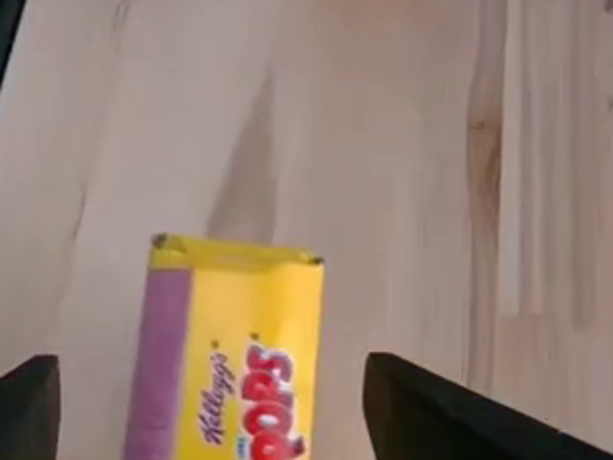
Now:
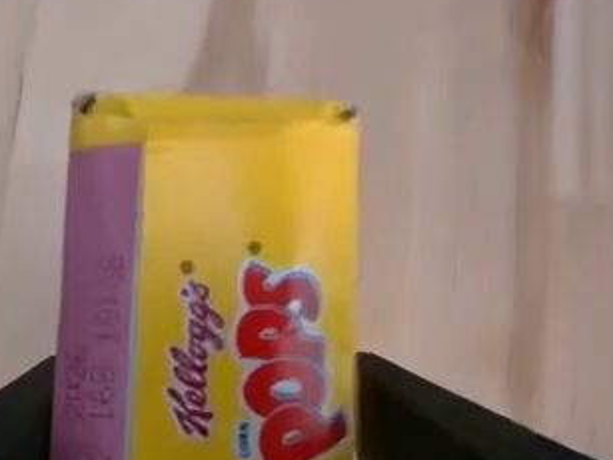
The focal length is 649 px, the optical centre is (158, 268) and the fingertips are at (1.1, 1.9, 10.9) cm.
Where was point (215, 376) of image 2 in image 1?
[227, 409]
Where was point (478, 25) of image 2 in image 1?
[441, 176]
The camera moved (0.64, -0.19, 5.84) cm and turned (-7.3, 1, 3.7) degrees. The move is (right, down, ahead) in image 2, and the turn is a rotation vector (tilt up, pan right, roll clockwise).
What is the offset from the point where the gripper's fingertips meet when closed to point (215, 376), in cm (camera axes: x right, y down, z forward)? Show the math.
Match in image 1: (227, 409)
Lens distortion: small
Without the rotation = (227, 409) rotated by (7.3, -1, -3.7) degrees = (221, 320)
Shift in y = 320 - 376 = -56 px
Pixels from centre = 320 - 268 = 52 px
Depth = (focal length * move down - pixels from centre * move ahead) / shift = (649 * (-0.19) - 52 * 5.84) / (-56) = (-123.31 - 303.68) / (-56) = -426.99 / (-56) = 7.6 cm
Right of the camera = (x - centre x) * depth / focal length = (215 - 158) * 7.6 / 649 = 0.7 cm
Down from the camera = (y - centre y) * depth / focal length = (376 - 268) * 7.6 / 649 = 1.3 cm
Offset = (right, down, depth) - fingertips = (0.7, 1.3, 7.6) - (1.1, 1.9, 10.9) = (-0.4, -0.6, -3.3) cm
Would the fingertips close on that exact spot? maybe
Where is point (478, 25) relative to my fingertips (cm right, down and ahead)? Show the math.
Match in image 1: (441, 176)
Lens distortion: small
Without the rotation = (441, 176) rotated by (7.3, -1, -3.7) degrees = (426, 72)
Shift in x = 426 - 478 = -52 px
Pixels from centre = 426 - 158 = 268 px
Depth = (focal length * move right - pixels from centre * move ahead) / shift = (649 * 0.64 - 268 * 5.84) / (-52) = (415.36 - 1565.12) / (-52) = -1149.76 / (-52) = 22.1 cm
Right of the camera = (x - centre x) * depth / focal length = (478 - 158) * 22.1 / 649 = 10.9 cm
Down from the camera = (y - centre y) * depth / focal length = (25 - 268) * 22.1 / 649 = -8.3 cm
Offset = (right, down, depth) - fingertips = (10.9, -8.3, 22.1) - (1.1, 1.9, 10.9) = (9.8, -10.2, 11.2) cm
Would the fingertips close on that exact spot? no
